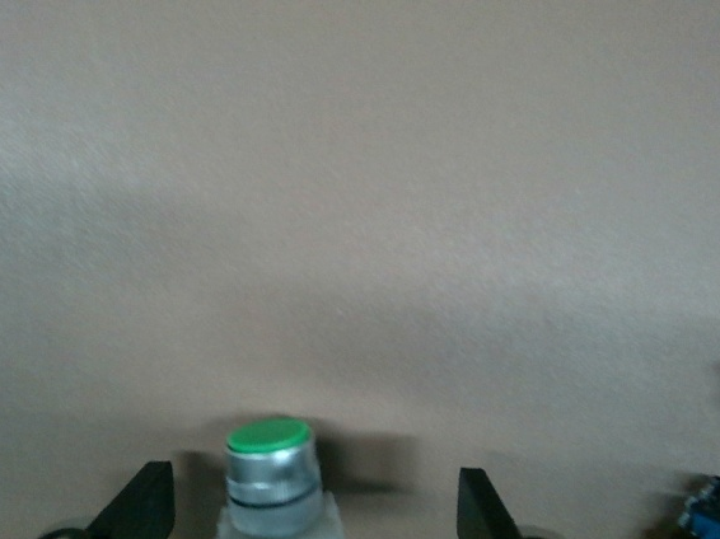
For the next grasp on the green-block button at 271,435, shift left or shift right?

left

